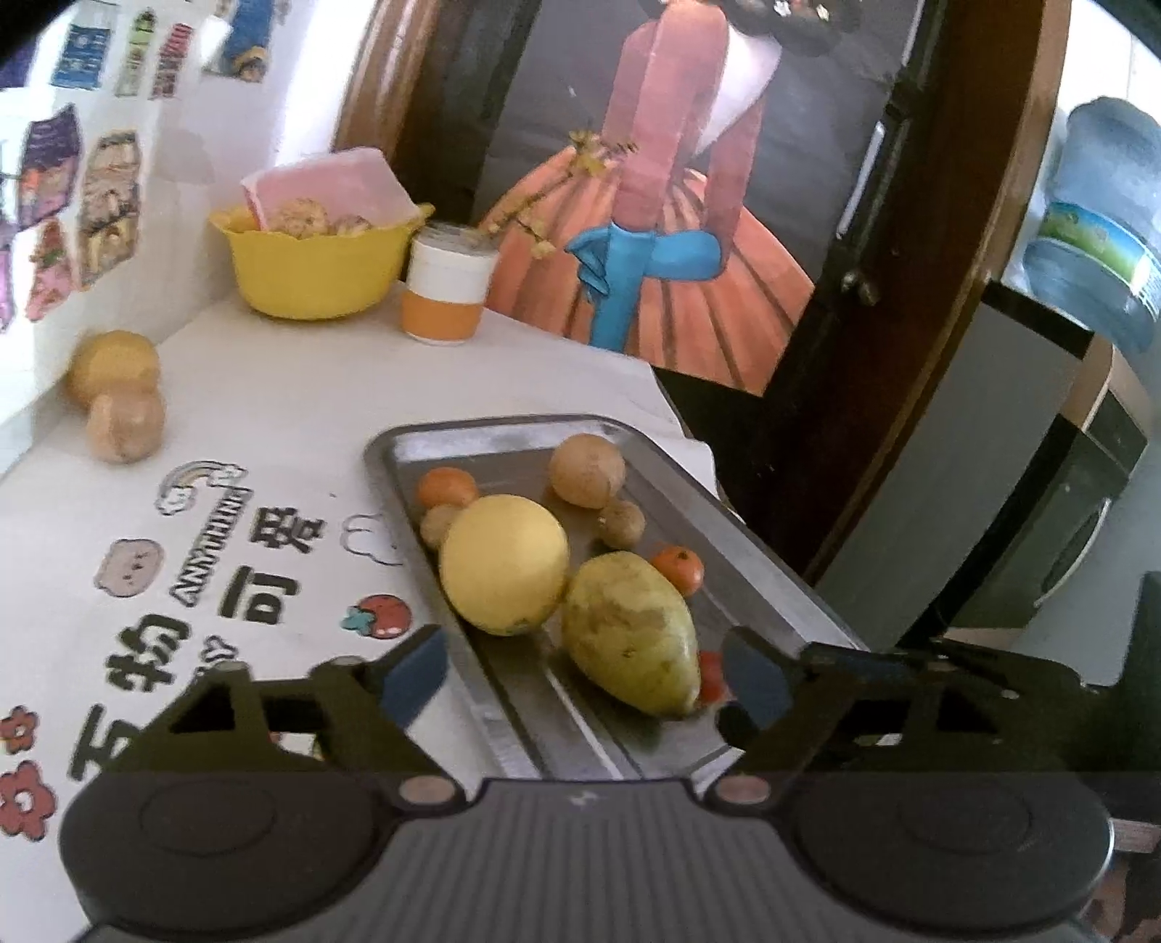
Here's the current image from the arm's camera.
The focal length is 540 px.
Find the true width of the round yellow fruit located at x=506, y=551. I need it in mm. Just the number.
53

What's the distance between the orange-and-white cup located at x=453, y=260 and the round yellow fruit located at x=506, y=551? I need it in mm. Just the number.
333

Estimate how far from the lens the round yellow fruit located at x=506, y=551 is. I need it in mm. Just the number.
211

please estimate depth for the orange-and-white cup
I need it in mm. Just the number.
432

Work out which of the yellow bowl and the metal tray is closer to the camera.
metal tray

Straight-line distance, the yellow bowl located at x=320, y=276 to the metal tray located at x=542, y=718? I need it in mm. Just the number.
395

